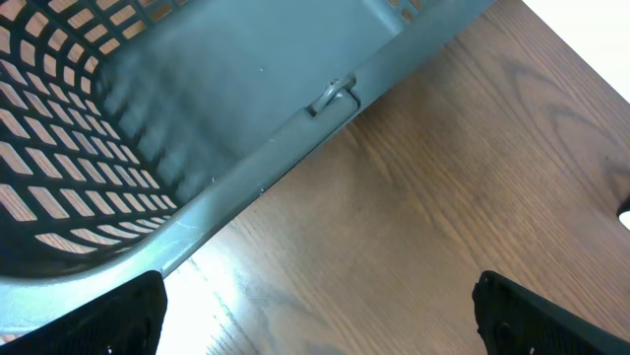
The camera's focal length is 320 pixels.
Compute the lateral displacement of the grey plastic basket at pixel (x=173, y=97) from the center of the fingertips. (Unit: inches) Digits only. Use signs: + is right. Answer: -6.9
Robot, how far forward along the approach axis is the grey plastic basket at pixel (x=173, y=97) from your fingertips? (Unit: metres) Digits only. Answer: 0.322
